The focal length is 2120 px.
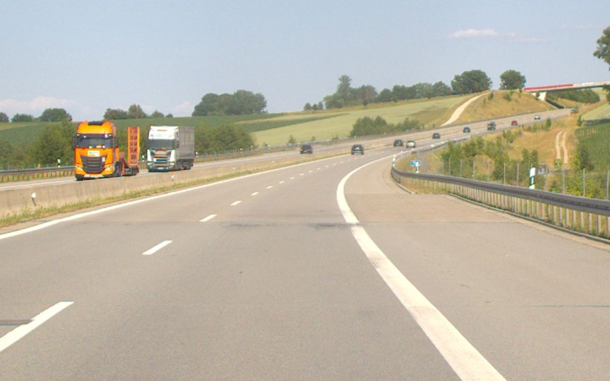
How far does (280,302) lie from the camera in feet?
74.2

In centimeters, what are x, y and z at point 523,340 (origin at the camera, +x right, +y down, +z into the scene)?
(185, 126, 1795)

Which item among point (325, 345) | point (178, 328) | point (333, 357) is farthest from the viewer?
point (178, 328)

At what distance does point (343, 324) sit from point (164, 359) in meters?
3.52

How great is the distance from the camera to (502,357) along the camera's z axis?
16.4m

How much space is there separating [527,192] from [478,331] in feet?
144

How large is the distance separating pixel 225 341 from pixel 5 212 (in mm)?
31408

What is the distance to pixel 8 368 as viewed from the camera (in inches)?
607

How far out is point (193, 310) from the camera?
69.9 ft

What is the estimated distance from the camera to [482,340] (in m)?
17.8

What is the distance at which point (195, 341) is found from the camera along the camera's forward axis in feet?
58.0

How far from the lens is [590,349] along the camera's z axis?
673 inches

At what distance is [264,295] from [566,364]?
8.22 m

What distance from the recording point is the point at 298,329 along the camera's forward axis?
19051 millimetres

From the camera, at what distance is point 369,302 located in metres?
22.6

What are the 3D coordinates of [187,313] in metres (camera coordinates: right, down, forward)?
(-1.17, 1.21, 20.96)

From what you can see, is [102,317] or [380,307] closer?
[102,317]

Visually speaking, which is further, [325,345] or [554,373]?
[325,345]

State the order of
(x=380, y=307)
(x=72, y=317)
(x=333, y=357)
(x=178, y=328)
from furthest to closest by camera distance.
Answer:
(x=380, y=307)
(x=72, y=317)
(x=178, y=328)
(x=333, y=357)

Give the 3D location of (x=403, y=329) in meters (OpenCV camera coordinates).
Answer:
(0.89, 1.25, 19.07)

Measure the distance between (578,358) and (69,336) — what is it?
14.7 ft

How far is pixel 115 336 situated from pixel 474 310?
184 inches

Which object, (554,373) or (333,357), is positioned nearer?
(554,373)
